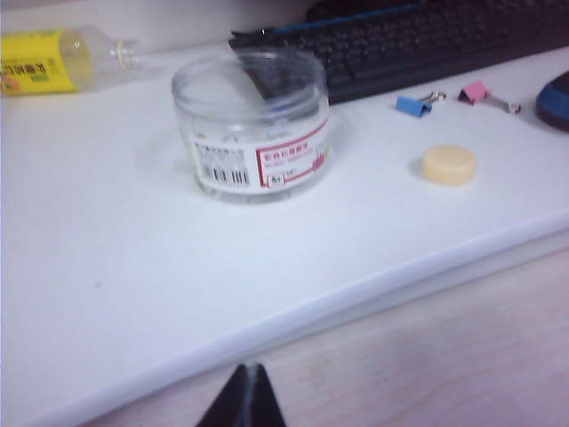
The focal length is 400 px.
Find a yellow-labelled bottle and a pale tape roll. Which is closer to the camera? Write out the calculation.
Yellow-labelled bottle: at (44, 67), depth ≈ 40.8 cm
Pale tape roll: at (448, 164), depth ≈ 26.1 cm
Depths: 26.1 < 40.8
Answer: pale tape roll
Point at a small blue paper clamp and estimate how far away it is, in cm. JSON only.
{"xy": [410, 107], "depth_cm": 33.9}
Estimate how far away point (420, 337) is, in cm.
24.3
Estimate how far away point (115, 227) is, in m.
0.254
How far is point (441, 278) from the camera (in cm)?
23.4
